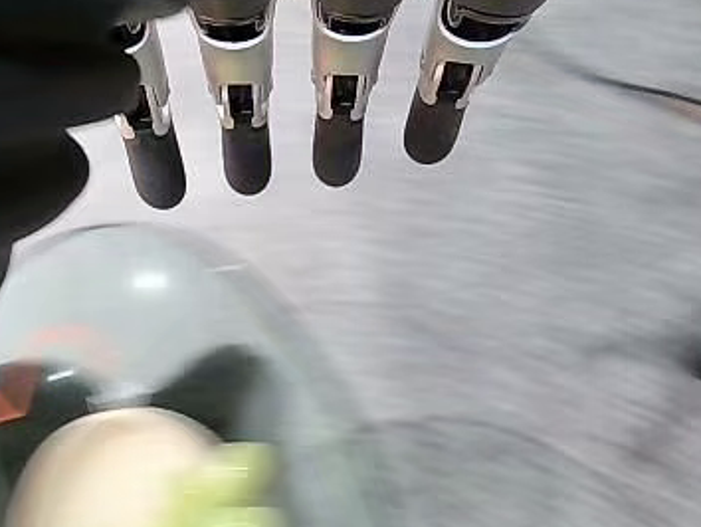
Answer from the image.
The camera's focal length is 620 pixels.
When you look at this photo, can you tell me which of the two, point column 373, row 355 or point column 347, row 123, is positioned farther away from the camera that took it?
point column 373, row 355
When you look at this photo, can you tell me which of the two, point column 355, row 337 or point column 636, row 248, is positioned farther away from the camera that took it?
point column 355, row 337
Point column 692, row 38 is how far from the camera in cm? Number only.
62.7
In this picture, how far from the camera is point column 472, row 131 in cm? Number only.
68.7
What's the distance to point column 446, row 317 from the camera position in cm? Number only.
67.9
